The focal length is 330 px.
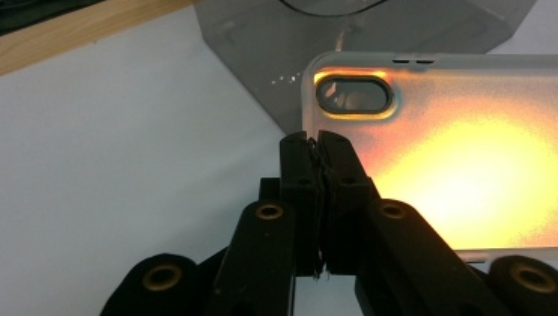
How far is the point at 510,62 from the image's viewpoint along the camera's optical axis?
0.11 m

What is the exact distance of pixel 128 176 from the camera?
206mm

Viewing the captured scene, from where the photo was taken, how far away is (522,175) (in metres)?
0.10

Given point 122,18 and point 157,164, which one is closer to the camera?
point 157,164

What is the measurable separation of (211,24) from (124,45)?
0.305 feet

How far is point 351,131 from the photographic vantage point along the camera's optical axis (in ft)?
0.35

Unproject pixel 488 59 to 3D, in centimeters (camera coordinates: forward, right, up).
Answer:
(11.3, 7.4, 3.5)

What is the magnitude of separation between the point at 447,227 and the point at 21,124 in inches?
10.81

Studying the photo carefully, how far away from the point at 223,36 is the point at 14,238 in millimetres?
176

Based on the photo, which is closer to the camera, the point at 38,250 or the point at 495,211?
the point at 495,211

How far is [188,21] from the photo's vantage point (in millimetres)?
292

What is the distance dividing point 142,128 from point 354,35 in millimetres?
158

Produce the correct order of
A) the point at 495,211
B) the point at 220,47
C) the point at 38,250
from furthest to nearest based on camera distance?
the point at 220,47
the point at 38,250
the point at 495,211

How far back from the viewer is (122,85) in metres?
0.25

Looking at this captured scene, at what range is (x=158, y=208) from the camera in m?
0.19

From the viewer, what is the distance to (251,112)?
0.23 m

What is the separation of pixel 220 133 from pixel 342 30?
11.5 cm

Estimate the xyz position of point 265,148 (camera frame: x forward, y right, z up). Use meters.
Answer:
(0.214, -0.009, 0.006)

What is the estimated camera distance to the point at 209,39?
10.15 inches

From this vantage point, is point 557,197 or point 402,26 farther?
point 402,26

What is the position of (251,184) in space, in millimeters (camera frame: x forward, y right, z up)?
(200, -16, -16)

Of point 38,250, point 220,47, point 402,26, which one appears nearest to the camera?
point 402,26

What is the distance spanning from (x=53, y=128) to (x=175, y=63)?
0.325ft
